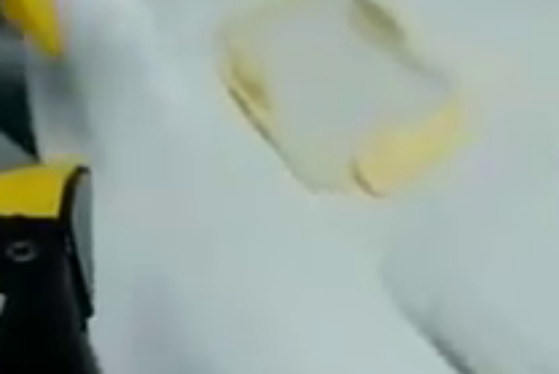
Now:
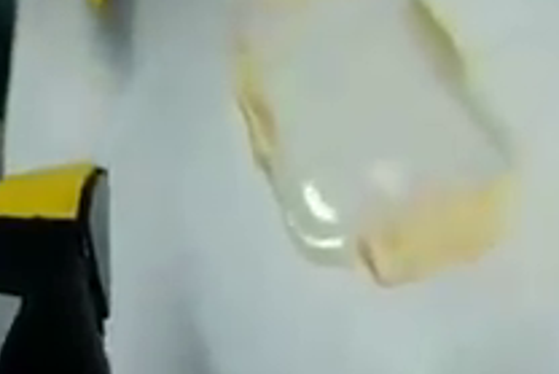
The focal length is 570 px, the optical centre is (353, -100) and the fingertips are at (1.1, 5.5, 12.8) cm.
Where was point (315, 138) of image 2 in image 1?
[302, 107]
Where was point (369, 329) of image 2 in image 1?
[370, 229]
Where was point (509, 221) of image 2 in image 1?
[464, 135]
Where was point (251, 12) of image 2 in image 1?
[230, 30]
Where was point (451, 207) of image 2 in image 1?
[418, 134]
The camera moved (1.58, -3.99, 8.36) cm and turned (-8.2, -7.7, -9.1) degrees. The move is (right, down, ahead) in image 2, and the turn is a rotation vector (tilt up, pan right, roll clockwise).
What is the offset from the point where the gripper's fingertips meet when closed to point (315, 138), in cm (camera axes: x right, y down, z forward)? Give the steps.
Same point in image 1: (302, 107)
Lens distortion: significant, but it mostly cancels in the depth
With the camera's turn undone = (302, 107) rotated by (8.2, 7.7, 9.1) degrees = (355, 14)
Disparity in y = 14 - 138 = -124 px
Pixels from centre = 14 - (-100) = 114 px
Depth = (focal length · move down - pixels from centre · move ahead) / disparity = (570 · (-3.99) - 114 · 8.36) / (-124) = (-2274.3 - 953.04) / (-124) = -3227.34 / (-124) = 26.0 cm
Right of the camera ≈ -1.8 cm
Down from the camera ≈ 11.6 cm
From the fingertips = (right, down, depth) - fingertips = (-1.8, 11.6, 26.0) - (1.1, 5.5, 12.8) = (-2.9, 6.1, 13.2) cm
Between the fingers? no
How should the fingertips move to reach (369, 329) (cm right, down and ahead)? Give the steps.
Same point in image 1: (370, 229)
Lens distortion: too large to triangulate
Depth by eye ≈ 17.0 cm
Right of the camera ≈ 0.6 cm
Down from the camera ≈ 16.2 cm
From the fingertips = (right, down, depth) - fingertips = (0.6, 16.2, 17.0) - (1.1, 5.5, 12.8) = (-0.5, 10.7, 4.2) cm
Between the fingers? no
